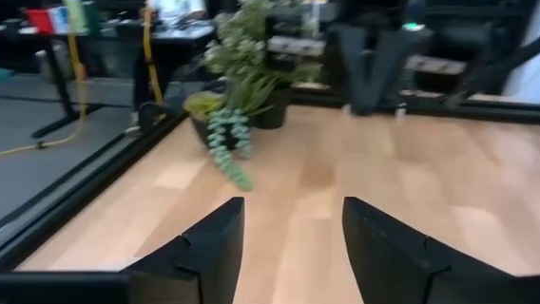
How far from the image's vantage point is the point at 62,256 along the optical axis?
0.29m

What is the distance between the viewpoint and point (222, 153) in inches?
17.22

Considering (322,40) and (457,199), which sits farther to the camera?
(457,199)

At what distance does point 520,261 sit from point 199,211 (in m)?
0.34

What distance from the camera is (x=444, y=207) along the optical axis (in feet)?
1.22

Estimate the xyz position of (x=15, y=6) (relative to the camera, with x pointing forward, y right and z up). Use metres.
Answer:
(3.385, -2.807, 1.610)

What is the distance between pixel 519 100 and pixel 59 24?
7.796 feet

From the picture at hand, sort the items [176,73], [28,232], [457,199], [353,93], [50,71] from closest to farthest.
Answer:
[353,93] → [28,232] → [457,199] → [176,73] → [50,71]

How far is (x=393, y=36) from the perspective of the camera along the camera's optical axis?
258mm

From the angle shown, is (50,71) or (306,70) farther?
(50,71)

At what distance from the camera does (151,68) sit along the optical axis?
2017 mm

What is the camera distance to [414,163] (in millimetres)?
462

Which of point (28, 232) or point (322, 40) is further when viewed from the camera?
point (28, 232)

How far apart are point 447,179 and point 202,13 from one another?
8.209 feet

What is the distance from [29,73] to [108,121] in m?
2.09

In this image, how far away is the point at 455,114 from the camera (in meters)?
0.62

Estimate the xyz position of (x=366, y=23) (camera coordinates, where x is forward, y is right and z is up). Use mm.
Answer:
(271, 84, 113)

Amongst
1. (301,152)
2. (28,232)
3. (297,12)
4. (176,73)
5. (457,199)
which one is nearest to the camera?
(297,12)

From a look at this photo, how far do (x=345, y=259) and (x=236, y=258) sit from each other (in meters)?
0.26

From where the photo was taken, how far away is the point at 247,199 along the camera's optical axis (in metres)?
0.38

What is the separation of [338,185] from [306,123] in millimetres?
204

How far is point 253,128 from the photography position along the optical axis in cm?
56.6

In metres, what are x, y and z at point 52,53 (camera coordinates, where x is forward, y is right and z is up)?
(2.505, -1.780, 0.806)
